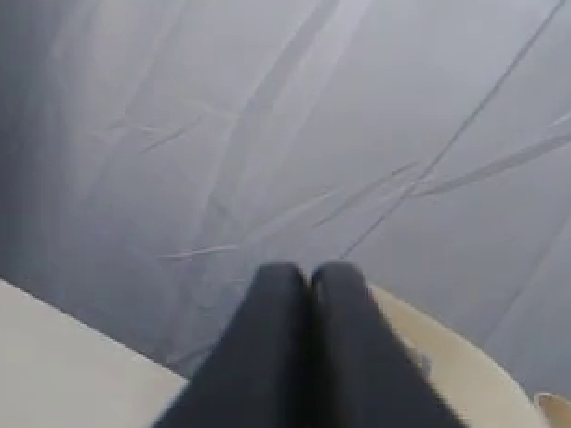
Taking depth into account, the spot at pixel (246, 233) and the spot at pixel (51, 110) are 0.219 meters apart.
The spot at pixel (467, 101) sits 0.812 meters from the camera.
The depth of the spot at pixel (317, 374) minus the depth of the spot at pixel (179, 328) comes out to -0.799 meters.
